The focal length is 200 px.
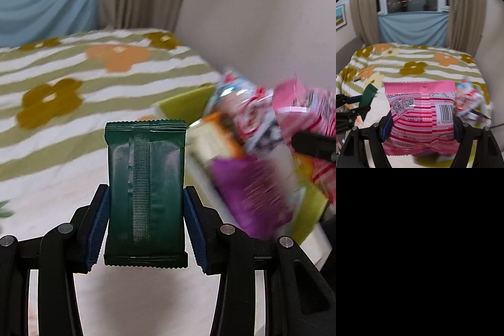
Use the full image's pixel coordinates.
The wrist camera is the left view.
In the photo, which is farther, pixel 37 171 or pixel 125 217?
pixel 37 171

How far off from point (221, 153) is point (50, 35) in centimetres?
140.6

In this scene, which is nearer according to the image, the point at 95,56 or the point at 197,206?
the point at 197,206

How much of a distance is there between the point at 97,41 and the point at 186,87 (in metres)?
0.54

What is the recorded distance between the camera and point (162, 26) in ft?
4.10

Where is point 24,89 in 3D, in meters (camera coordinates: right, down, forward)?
(-0.555, -0.290, 0.604)

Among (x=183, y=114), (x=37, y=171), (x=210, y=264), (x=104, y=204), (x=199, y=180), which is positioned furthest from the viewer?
(x=37, y=171)

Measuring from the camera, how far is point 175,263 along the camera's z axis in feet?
0.35

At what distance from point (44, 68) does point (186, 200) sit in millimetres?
884

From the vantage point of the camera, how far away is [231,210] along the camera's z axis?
24.0 cm

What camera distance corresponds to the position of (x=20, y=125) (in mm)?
545

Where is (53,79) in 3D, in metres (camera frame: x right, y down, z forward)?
(-0.449, -0.338, 0.657)

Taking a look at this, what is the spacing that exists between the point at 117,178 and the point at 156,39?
1.20 m

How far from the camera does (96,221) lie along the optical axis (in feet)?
0.29

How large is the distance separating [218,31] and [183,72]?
44.6cm

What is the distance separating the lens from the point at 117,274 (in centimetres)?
28.0

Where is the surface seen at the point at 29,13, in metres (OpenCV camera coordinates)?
(-0.850, -0.937, 0.774)

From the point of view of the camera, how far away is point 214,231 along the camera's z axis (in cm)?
8.7

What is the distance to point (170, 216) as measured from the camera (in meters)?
0.10

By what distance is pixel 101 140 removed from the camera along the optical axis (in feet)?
1.97

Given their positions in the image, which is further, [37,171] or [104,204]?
[37,171]

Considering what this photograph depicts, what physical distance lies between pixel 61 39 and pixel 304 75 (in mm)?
1263

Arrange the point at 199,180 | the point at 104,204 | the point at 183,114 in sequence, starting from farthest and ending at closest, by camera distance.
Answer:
the point at 183,114
the point at 199,180
the point at 104,204
